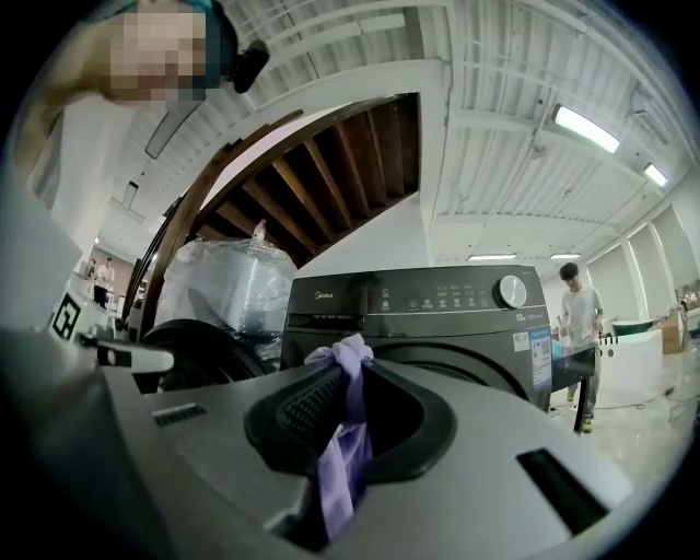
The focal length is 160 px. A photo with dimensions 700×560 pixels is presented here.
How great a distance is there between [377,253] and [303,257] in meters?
0.931

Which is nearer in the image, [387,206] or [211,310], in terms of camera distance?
[211,310]

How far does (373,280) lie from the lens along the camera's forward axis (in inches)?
13.11

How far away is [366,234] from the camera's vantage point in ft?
6.476

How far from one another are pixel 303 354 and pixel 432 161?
1.985 meters

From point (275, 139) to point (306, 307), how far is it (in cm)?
147.4

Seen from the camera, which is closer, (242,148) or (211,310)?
(211,310)

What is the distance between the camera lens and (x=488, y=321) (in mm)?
246

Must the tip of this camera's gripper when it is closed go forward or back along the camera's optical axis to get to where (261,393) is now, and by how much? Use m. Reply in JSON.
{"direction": "back", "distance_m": 0.053}

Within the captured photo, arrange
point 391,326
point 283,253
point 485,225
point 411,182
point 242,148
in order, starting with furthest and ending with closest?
1. point 485,225
2. point 411,182
3. point 242,148
4. point 283,253
5. point 391,326

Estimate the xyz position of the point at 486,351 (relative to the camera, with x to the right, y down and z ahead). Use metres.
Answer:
(0.226, 0.126, 0.229)

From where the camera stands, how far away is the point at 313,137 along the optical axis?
1.034m

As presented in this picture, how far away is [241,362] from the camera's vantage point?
0.260 metres

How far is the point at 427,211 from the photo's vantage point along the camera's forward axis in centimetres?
217.4

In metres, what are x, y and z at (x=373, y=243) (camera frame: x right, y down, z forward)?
(0.215, -0.423, 1.928)

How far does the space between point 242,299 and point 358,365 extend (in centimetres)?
62.7

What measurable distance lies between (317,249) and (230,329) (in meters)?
1.642

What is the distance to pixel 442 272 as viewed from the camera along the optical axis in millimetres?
300

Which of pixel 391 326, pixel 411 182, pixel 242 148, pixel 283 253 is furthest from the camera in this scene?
pixel 411 182

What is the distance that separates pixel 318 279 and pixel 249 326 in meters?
0.393

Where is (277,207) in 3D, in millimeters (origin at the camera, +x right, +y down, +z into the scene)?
(-699, -643, 1333)

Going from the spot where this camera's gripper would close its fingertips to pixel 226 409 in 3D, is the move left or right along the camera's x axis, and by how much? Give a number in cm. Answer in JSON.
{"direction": "left", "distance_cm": 3.7}

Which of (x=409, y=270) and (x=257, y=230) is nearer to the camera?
(x=409, y=270)

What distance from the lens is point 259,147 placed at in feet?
3.442

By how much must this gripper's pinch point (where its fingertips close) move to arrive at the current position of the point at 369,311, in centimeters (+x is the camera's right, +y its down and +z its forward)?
(3.3, 0.9, 20.6)

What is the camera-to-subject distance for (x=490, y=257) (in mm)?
3038

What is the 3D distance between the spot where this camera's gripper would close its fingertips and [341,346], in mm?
8
